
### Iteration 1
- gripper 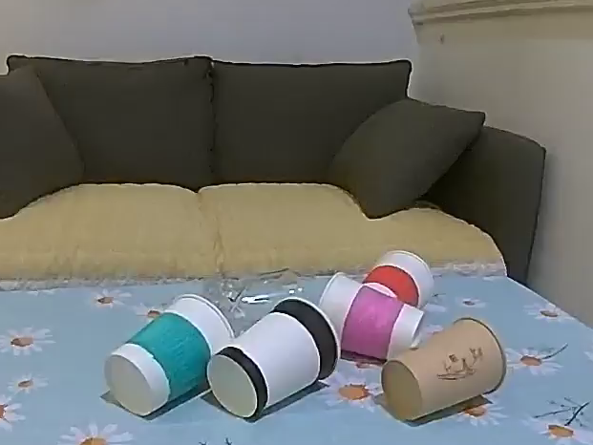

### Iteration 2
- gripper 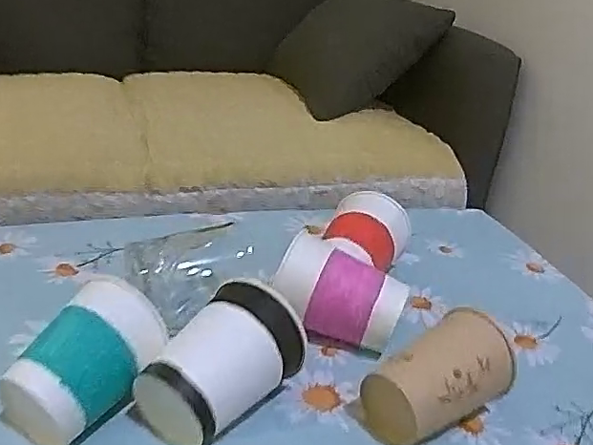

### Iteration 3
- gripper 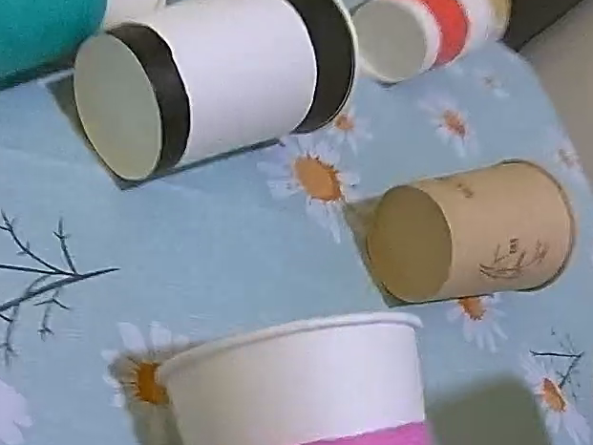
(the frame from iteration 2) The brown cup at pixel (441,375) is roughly 5.8 centimetres across.
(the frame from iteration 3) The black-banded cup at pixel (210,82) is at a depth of 17.9 centimetres.
